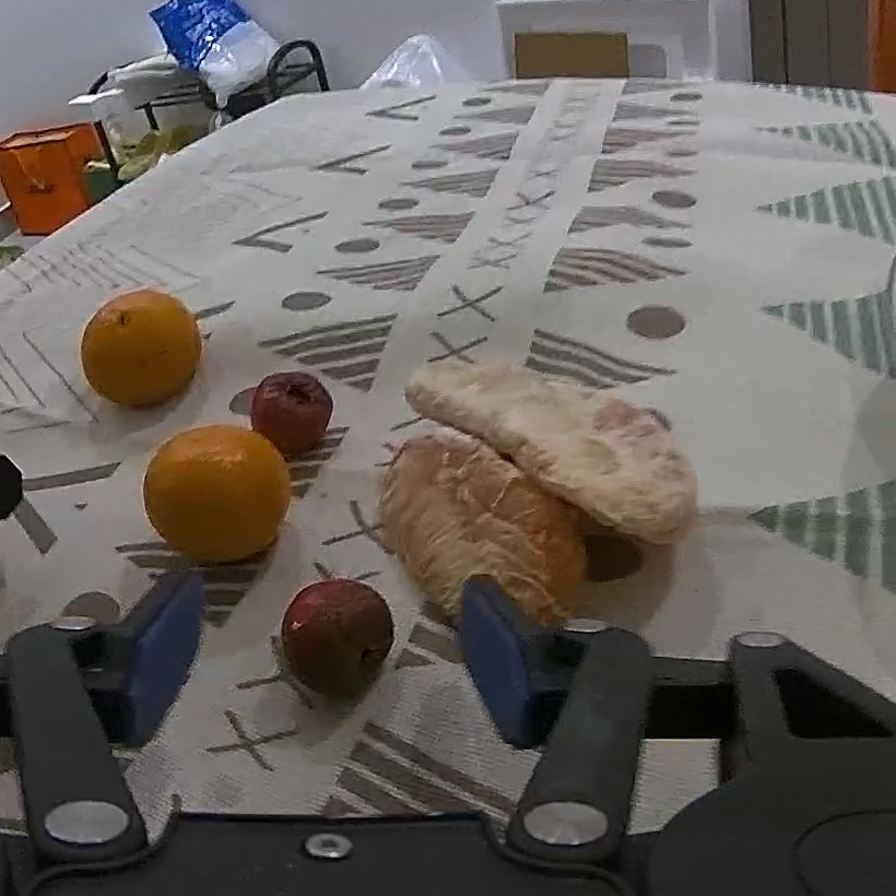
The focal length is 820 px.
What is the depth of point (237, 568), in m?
0.214
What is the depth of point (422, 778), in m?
0.152
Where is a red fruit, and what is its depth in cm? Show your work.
Location: (338, 629)
Edge pixels: (309, 687), (361, 582)
Size in pixels = sqrt((361 - 309)^2 + (687 - 582)^2) = 117 px
Actual size ≈ 2.6 cm
Distance from the camera = focal length * actual size / size in pixels = 820 * 2.6 / 117 = 18.2 cm
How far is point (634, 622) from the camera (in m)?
0.169
